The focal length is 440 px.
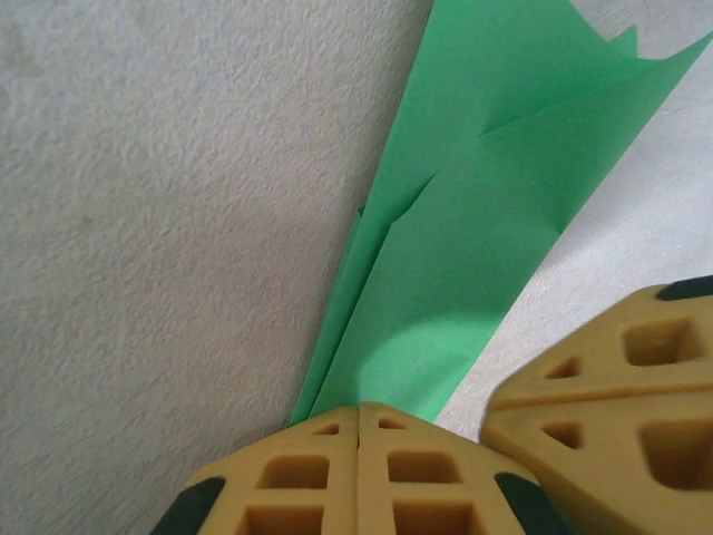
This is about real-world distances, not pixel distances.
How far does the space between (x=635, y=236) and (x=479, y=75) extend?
9.6cm

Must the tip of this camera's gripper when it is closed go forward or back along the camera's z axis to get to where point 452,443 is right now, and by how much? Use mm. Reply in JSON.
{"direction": "back", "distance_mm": 22}

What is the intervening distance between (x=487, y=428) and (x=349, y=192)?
0.047 metres

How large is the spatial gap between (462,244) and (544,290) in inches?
1.67

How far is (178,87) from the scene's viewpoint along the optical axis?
6.0 centimetres

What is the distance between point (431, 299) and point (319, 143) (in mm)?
42

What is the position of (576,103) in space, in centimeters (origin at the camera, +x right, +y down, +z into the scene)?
(5.5, -3.9, 10.5)

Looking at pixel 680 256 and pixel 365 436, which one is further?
pixel 680 256

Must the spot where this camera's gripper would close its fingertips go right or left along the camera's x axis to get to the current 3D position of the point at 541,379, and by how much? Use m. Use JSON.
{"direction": "right", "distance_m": 0.031}

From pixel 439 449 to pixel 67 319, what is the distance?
0.195 ft

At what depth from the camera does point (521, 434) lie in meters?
0.066

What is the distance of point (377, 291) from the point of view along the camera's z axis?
8.5 cm

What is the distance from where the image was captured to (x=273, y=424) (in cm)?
8.3

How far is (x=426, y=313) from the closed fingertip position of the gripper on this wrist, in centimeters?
2.8

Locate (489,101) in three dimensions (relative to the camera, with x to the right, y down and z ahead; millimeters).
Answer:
(29, -34, 90)

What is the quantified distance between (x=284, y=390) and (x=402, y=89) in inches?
2.39

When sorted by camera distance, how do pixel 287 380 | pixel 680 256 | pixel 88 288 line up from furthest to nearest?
pixel 680 256, pixel 287 380, pixel 88 288

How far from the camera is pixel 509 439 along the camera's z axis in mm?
66

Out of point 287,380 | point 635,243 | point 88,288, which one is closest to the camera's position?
point 88,288

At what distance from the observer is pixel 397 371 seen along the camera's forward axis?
0.096 meters

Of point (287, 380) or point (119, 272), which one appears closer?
point (119, 272)

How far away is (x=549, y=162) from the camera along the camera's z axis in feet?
0.342

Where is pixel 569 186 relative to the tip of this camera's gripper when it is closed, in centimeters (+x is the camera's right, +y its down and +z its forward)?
(5.5, -5.4, 1.7)

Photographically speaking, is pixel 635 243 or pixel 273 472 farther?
pixel 635 243

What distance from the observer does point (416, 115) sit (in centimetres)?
8.1

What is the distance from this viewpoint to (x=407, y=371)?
97mm

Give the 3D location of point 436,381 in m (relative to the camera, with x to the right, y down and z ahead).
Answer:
(0.020, 0.028, 0.104)
